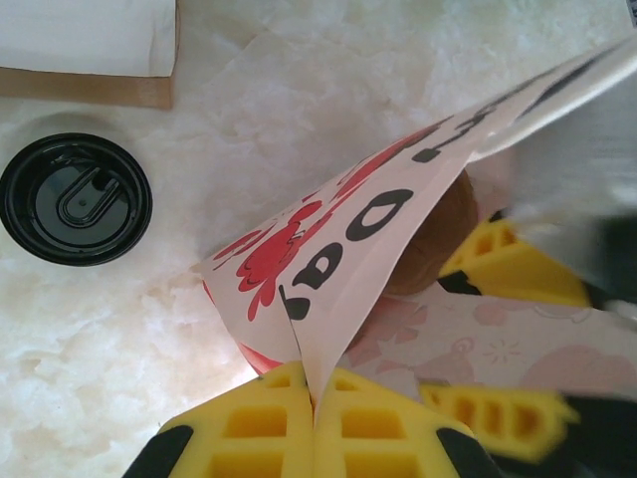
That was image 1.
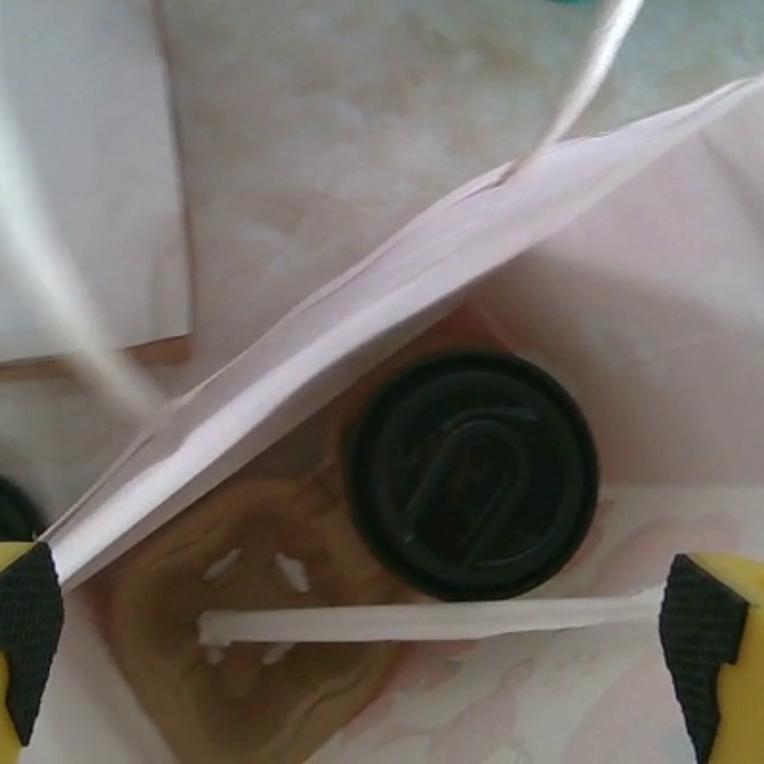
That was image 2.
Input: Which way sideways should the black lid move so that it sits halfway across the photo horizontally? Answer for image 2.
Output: Left.
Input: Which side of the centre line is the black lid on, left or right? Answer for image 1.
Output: Left.
